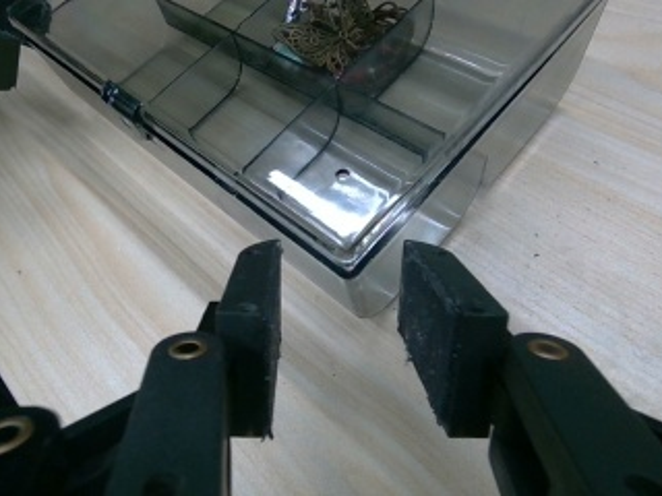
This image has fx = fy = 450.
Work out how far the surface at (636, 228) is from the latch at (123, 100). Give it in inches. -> 6.7 in
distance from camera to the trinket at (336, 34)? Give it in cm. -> 19.4 cm
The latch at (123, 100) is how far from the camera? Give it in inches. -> 5.5 in
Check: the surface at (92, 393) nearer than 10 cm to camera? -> no
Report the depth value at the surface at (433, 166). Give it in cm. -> 11.6 cm
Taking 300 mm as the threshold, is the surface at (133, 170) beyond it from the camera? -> no
